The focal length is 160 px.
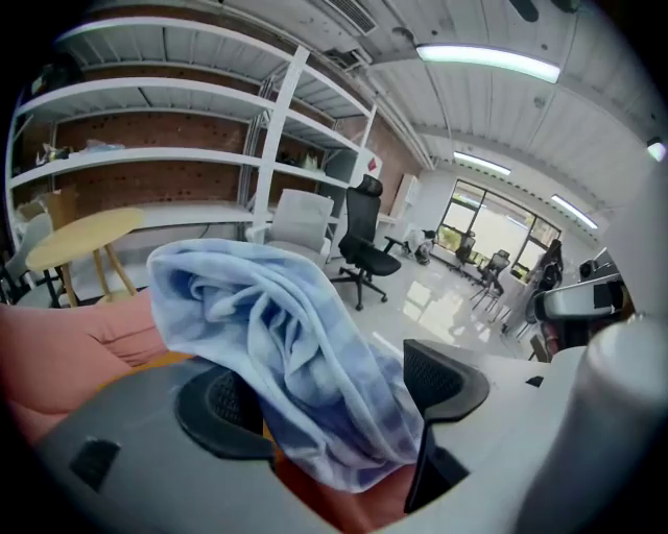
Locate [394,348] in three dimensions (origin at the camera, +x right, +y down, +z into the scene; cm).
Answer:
(45.5, 66.6, 115.6)

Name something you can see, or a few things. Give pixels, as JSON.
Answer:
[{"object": "cloth", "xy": [293, 344]}]

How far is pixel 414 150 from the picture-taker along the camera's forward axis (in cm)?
312.5

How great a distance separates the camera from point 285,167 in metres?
1.112

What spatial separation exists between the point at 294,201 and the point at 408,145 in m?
3.490

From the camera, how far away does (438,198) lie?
410.5cm

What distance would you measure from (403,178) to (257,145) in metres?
3.592

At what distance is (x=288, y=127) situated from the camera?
1203 millimetres

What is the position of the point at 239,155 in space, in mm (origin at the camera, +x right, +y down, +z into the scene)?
(-650, -737, 820)

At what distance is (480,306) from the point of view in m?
2.397

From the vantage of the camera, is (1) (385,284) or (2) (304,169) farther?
(1) (385,284)

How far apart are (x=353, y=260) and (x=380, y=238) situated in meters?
2.341

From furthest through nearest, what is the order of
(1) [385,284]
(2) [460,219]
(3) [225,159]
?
(2) [460,219], (1) [385,284], (3) [225,159]

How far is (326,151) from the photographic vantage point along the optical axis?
1824mm

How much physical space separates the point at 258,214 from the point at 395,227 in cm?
337.8

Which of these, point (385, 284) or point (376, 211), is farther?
point (385, 284)

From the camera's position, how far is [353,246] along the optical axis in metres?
1.343

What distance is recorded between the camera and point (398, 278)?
94.39 inches
